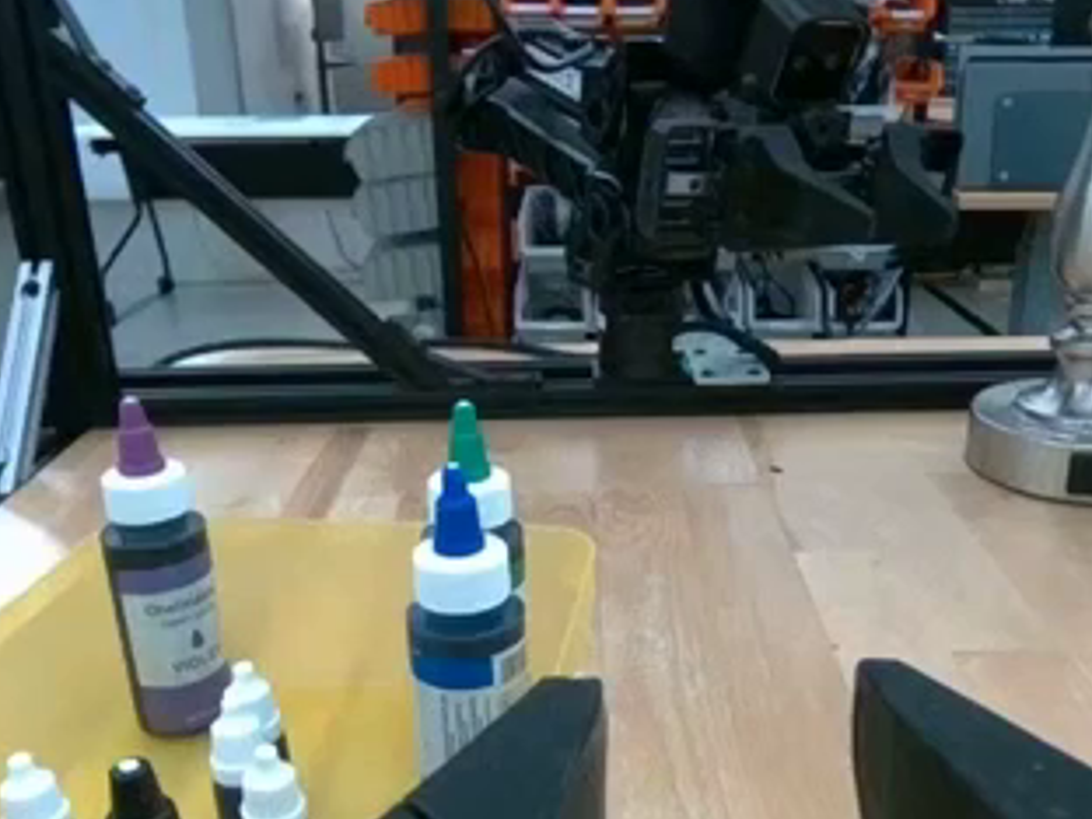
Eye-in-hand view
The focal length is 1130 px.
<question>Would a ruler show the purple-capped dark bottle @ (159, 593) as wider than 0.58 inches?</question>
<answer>yep</answer>
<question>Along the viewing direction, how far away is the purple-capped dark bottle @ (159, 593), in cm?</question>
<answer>37.8 centimetres, roughly.</answer>
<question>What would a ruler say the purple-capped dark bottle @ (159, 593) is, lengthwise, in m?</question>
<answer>That's around 0.119 metres.</answer>
